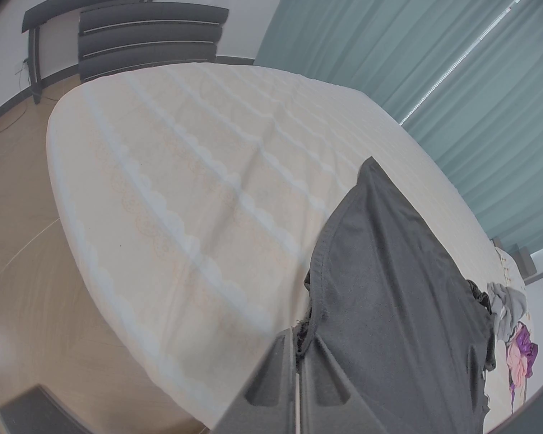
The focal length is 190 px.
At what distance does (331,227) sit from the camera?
203 mm

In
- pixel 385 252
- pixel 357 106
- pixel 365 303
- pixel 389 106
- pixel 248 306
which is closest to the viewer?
pixel 248 306

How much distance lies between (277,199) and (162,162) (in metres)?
0.133

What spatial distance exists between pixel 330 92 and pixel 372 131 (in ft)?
0.811

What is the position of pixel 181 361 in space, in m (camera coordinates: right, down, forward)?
(-0.069, 0.100, 0.104)

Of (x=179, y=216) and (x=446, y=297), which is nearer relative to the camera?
(x=179, y=216)

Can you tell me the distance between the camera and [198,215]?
0.559ft

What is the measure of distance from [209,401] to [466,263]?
663mm

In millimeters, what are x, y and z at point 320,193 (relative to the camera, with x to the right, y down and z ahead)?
(65, -32, 245)

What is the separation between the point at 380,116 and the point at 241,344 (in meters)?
1.088

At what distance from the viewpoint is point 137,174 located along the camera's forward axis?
17.0 cm

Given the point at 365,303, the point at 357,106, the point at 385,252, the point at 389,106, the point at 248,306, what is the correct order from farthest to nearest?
the point at 389,106 → the point at 357,106 → the point at 385,252 → the point at 365,303 → the point at 248,306

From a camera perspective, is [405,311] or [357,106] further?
[357,106]

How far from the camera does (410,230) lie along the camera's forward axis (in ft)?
0.881

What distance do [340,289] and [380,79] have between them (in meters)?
1.648

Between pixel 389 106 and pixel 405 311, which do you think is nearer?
pixel 405 311

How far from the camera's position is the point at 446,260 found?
271 mm

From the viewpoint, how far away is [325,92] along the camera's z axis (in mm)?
592

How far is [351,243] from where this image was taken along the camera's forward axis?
0.662ft

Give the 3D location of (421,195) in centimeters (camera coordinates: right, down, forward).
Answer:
(40.9, -7.1, 41.7)

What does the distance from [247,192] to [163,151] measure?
10.9 centimetres

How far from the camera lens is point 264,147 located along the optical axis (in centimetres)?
25.8

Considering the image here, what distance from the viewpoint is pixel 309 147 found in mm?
303
